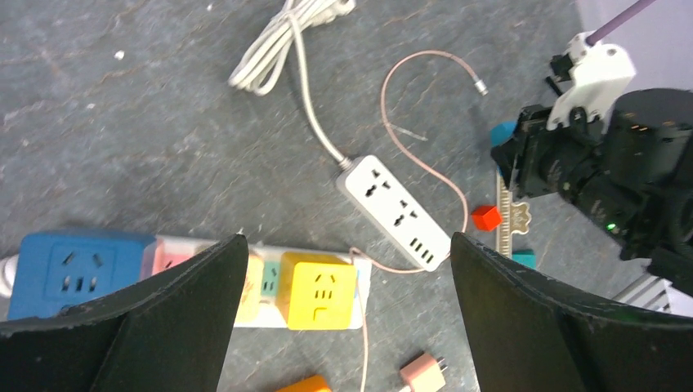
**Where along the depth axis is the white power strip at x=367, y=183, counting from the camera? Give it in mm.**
391mm

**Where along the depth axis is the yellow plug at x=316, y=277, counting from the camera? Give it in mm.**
311mm

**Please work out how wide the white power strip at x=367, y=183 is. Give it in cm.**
5cm

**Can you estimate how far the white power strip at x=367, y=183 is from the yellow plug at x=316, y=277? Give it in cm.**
13cm

